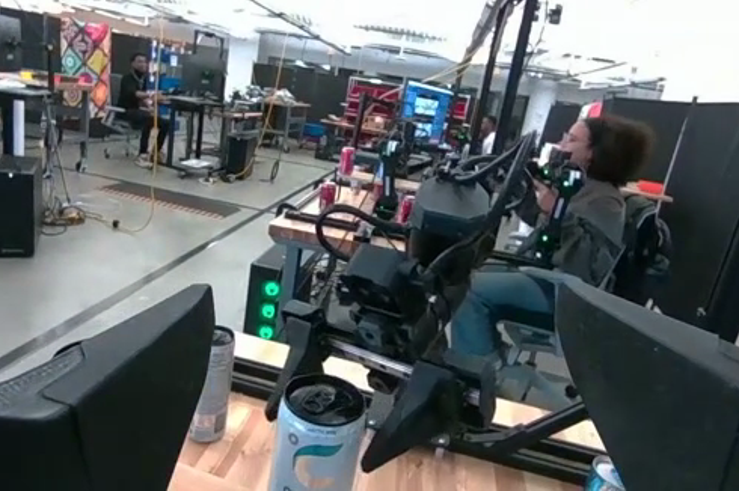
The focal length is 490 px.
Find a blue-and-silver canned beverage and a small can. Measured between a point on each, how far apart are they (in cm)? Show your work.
Blue-and-silver canned beverage: at (320, 436), depth ≈ 34.3 cm
Small can: at (346, 160), depth ≈ 234.5 cm
Offset across the image ≈ 45.7 cm
Depth offset = 234.5 − 34.3 = 200.2 cm
Straight-line distance = √(offset across the image² + depth offset²) = √(45.7² + 200.2²) = 205.3 cm
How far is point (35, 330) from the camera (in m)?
2.451
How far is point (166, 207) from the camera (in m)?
4.812
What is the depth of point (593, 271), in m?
1.936
